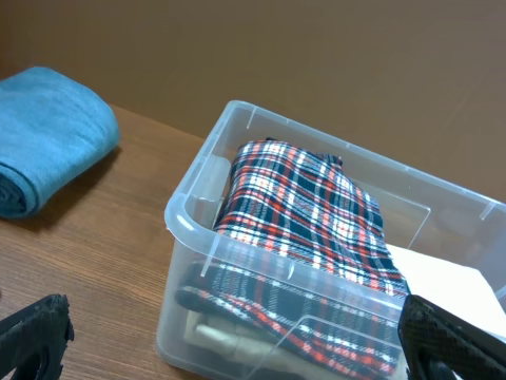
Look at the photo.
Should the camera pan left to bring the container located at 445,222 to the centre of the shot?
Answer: No
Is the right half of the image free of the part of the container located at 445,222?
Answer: No
